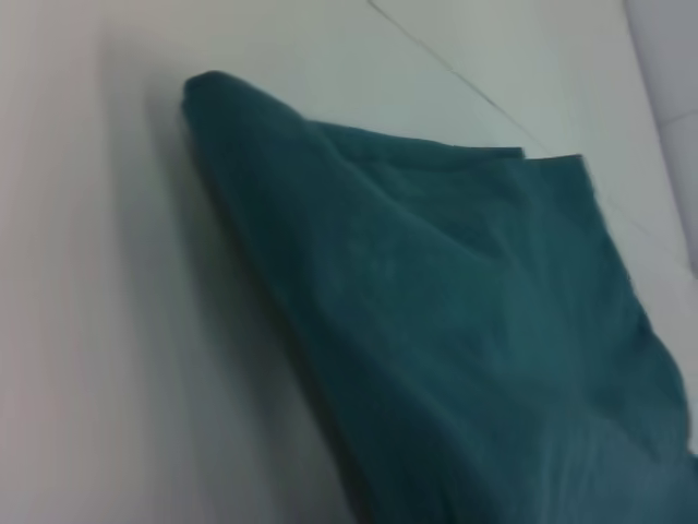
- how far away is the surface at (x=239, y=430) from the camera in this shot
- Approximately 0.192 m.
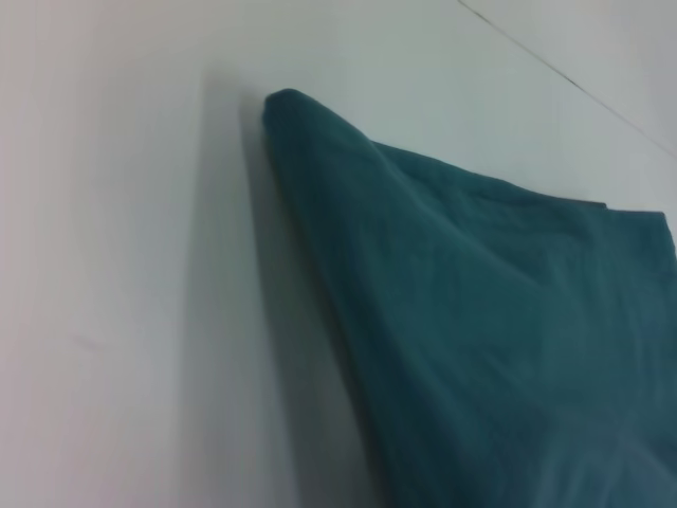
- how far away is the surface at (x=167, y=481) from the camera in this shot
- Approximately 0.175 m.
